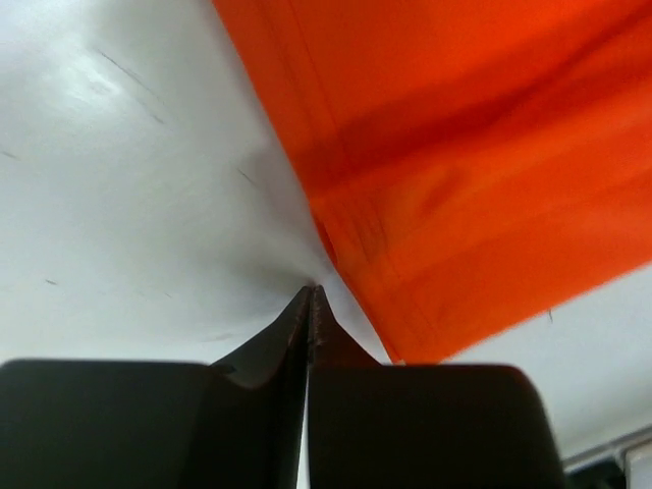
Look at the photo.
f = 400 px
| depth reading for the surface at (x=310, y=153) | 11.7 centimetres |
| the surface at (x=454, y=266) vs the surface at (x=384, y=122) nearer | the surface at (x=384, y=122) |
| distance camera to the surface at (x=121, y=346) | 14.7 centimetres |
